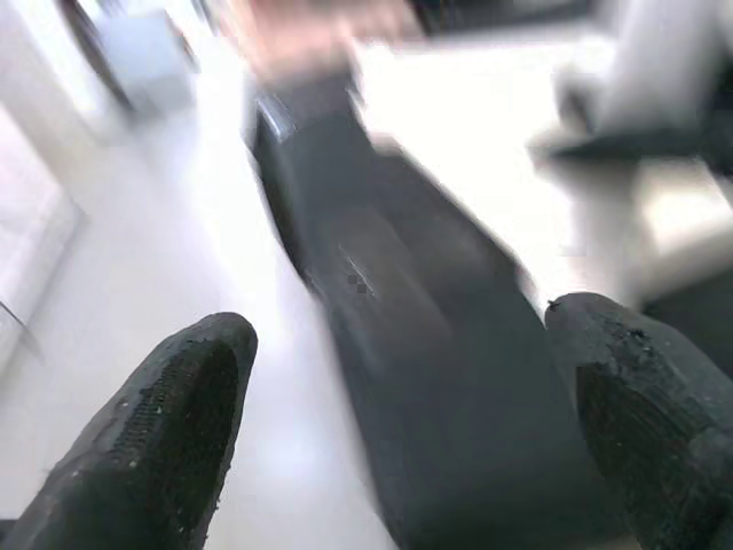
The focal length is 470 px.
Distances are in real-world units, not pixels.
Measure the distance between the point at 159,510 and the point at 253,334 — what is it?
44mm

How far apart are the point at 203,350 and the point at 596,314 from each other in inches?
2.66

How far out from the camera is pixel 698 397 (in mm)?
62

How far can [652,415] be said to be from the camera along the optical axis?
6.5 centimetres

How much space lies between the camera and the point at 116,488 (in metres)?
0.06

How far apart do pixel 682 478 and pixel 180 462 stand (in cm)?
6.8

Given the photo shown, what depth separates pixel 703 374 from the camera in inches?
2.52

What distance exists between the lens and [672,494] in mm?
63

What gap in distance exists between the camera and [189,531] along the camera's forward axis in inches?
2.71

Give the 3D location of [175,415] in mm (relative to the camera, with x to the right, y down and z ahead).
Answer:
(-28, 20, 67)

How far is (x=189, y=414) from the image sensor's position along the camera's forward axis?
0.229 feet

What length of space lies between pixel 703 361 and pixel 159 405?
7.8 cm

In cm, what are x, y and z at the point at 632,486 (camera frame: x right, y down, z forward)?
(3.9, 3.2, 7.0)

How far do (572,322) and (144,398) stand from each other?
7.2cm

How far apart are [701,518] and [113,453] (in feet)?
0.25

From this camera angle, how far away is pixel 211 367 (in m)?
0.08

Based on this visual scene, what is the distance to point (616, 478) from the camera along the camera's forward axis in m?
0.07

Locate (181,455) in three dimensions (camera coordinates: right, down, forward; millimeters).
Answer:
(-28, 26, 67)
